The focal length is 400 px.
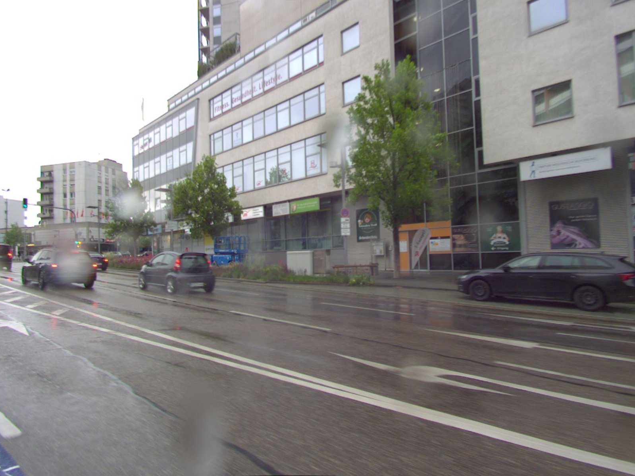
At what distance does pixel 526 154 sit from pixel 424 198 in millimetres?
5396

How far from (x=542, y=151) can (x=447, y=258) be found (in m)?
7.54

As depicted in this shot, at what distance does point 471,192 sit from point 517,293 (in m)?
12.6

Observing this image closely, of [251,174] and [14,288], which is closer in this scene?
[14,288]

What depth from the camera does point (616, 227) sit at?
18.7 metres

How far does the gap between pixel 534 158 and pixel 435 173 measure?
493 centimetres

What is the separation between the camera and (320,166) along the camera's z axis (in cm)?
2882

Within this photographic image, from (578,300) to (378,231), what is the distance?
55.1 feet

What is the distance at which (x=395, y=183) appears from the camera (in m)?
20.7

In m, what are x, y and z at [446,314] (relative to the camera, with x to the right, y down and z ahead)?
(7.51, 4.37, 23.69)

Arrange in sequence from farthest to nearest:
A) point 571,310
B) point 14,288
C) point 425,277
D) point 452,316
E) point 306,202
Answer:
point 306,202, point 452,316, point 425,277, point 14,288, point 571,310

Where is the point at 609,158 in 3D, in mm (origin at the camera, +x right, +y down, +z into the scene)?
(12316, -3286, 17574)

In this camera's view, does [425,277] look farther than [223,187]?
No

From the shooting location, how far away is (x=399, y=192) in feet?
69.7

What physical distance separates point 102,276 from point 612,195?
21807 mm

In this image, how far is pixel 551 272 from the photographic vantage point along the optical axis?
1101cm

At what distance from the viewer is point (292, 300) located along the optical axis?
19645 millimetres

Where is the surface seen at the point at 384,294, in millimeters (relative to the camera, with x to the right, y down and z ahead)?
(2281, 1915, 13827)

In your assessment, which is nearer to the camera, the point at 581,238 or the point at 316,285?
the point at 316,285

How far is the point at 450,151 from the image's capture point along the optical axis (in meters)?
21.0

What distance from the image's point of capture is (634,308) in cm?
1073

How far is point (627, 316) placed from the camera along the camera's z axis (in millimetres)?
9876

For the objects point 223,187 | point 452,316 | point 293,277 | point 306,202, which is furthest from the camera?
point 223,187
